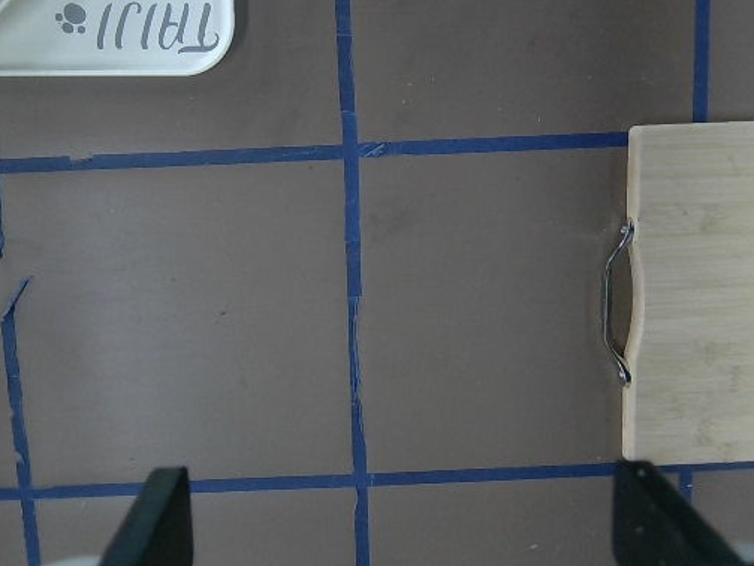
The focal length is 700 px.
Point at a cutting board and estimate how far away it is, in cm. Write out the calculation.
Pixel: (723, 352)
Endpoints: (721, 123), (721, 460)
Apparent span = 460 − 123 = 337 px
True span ≈ 23.5 cm
Distance from the camera = focal length × true span ÷ apparent span = 700 × 23.5 ÷ 337 = 48.8 cm
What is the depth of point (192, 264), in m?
0.481
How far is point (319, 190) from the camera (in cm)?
47.5
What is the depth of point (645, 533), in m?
0.129
